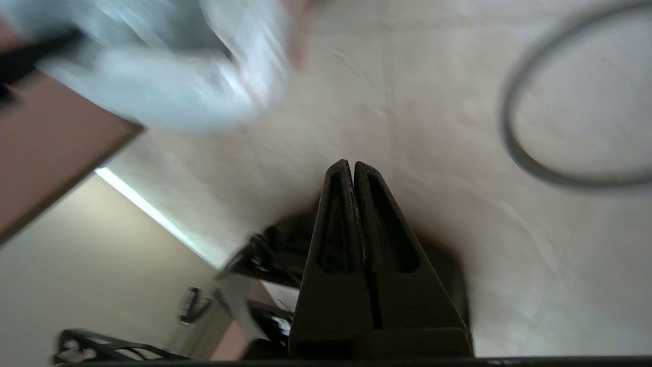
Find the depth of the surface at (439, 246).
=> 0.700 m
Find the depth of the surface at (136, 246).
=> 1.118 m
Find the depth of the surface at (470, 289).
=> 0.767 m
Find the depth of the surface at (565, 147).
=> 0.451 m
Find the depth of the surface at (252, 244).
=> 0.557 m
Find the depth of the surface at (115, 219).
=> 1.072 m
